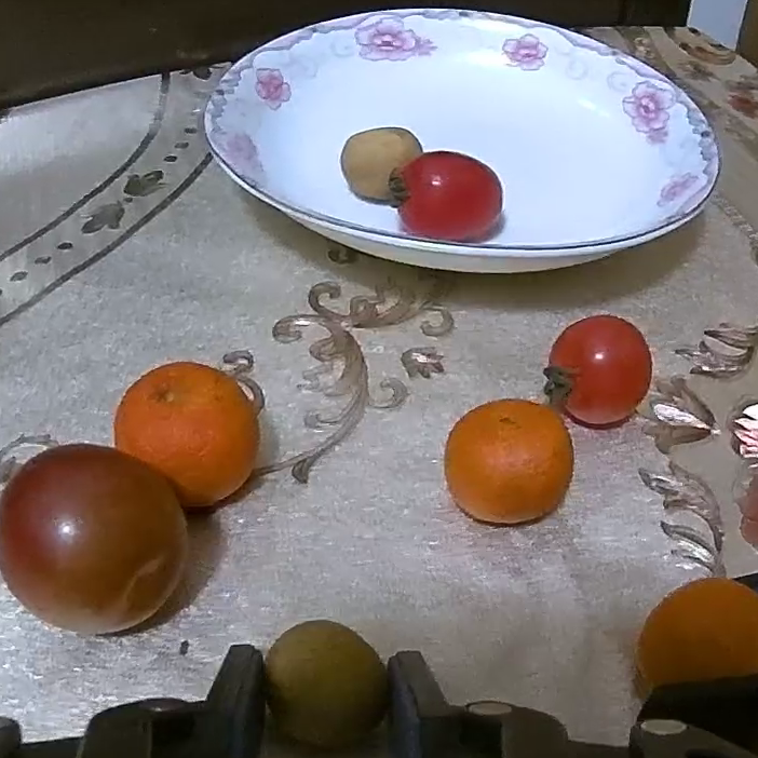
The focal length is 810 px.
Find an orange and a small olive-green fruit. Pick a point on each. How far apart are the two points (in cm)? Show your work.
Orange: pixel (183, 420), depth ≈ 18.0 cm
Small olive-green fruit: pixel (374, 152), depth ≈ 24.6 cm
Gap across the image ≈ 10.4 cm
Depth gap = 24.6 − 18.0 = 6.6 cm
Total distance = √(gap across the image² + depth gap²) = √(10.4² + 6.6²) = 12.3 cm
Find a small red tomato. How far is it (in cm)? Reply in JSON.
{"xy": [601, 362], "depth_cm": 19.6}
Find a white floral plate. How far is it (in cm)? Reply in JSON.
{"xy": [601, 152], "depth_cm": 27.6}
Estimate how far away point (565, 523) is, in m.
0.192
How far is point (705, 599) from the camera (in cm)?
14.6
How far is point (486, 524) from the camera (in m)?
0.192
